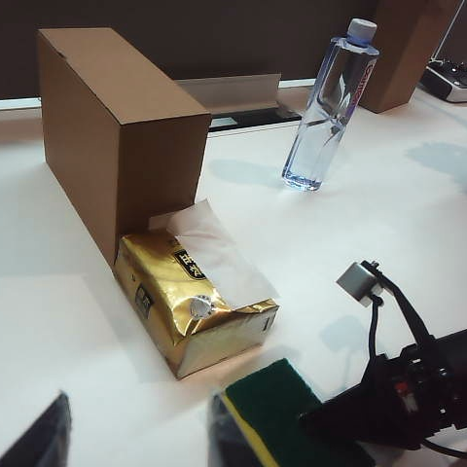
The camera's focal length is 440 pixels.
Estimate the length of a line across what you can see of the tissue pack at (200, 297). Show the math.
Physical size: about 13.6 cm
Edge pixels: (160, 230), (234, 354)
Apparent size = sqrt((234 - 160)^2 + (354 - 230)^2) = 144 px
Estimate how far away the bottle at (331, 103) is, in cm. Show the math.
Physical size: about 5.9 cm
Edge pixels: (310, 95), (351, 112)
Apparent size = sqrt((351 - 310)^2 + (112 - 95)^2) = 44 px
Depth = focal length * physical size / apparent size = 440 * 5.9 / 44 = 59.0 cm
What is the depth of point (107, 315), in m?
0.423
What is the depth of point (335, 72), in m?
0.565
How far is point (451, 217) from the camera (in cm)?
67.8
